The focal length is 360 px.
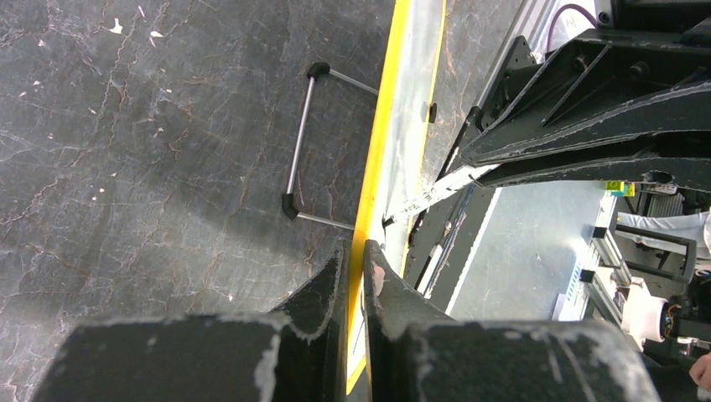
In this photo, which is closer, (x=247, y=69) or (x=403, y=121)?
(x=403, y=121)

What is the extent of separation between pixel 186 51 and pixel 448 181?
0.24 m

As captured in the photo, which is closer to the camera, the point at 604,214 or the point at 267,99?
the point at 267,99

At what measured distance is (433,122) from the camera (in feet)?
1.55

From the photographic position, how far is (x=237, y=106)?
0.32m

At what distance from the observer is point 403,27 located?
0.521 feet

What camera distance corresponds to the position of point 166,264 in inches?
11.28

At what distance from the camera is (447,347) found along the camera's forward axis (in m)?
0.03

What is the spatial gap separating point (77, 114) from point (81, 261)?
103 millimetres

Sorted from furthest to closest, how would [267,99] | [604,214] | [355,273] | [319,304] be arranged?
1. [604,214]
2. [267,99]
3. [355,273]
4. [319,304]

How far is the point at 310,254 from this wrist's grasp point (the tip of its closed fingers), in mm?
228

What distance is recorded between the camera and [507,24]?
1.898 feet

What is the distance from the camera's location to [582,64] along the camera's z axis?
0.18 metres

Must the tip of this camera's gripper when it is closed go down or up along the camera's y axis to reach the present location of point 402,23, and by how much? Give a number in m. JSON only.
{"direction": "up", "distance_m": 0.097}

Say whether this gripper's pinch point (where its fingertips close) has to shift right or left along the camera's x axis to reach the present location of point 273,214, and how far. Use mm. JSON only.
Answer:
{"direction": "left", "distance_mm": 80}

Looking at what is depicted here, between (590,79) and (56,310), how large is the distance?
350 mm

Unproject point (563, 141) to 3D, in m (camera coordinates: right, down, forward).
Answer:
(0.090, -0.027, 0.160)

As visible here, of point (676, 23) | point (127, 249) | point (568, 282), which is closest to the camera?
point (676, 23)

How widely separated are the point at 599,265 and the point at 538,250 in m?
0.31

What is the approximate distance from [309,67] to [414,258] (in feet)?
0.86

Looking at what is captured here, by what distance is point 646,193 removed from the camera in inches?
97.84

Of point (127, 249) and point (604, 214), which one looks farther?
point (604, 214)

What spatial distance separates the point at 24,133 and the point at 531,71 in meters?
0.57

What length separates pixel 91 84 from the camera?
25.3cm

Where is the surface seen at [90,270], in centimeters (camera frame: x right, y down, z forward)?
(-19.3, 4.9, 25.6)

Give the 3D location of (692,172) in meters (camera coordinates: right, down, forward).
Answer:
(0.136, -0.012, 0.147)

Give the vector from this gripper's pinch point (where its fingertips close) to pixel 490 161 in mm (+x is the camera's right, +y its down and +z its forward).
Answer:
(66, -39, 31)
